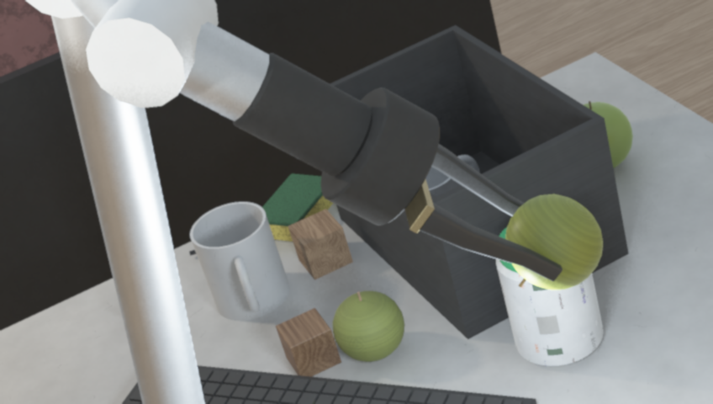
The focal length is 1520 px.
Q1. Give me the depth of the block at [308, 343].
A1. 1.54 metres.

Q2. From the camera's point of view, is the cube at [320, 244] more than 3.9 metres away?
A2. No.

Q3. Check if point [261, 192] is closer to camera than the sponge at [294, 204].
A3. No.

Q4. How far is the mug at [242, 265] from me, looking through this camera?
A4. 1.61 metres.

Q5. Between point [97, 231] and point [224, 251], which is nearer the lens?
A5. Point [224, 251].

Q6. For this image, is point [546, 185] less than 2 metres away from the camera?
A6. Yes.

Q7. Which of point [93, 247] and point [526, 104] is the camera farther from?
A7. Point [93, 247].

